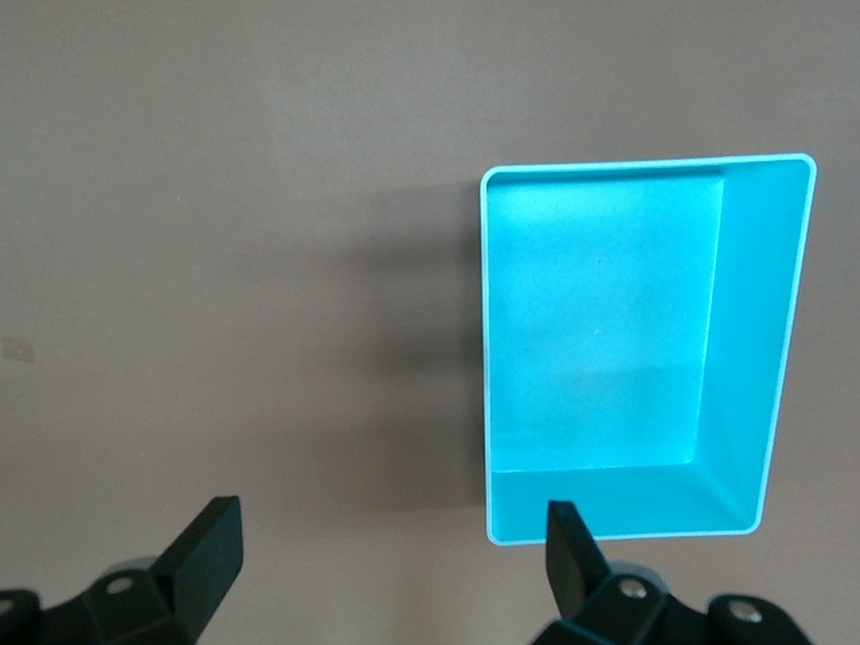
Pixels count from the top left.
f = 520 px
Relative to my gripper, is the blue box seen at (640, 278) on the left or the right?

That's right.

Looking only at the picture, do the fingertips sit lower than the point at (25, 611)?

No.

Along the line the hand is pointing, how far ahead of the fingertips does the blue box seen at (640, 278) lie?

Approximately 33.5 cm.

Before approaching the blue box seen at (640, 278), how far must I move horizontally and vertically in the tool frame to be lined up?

Go 21.0 cm to the right and 6.5 cm up.

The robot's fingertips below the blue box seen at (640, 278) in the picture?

Yes.

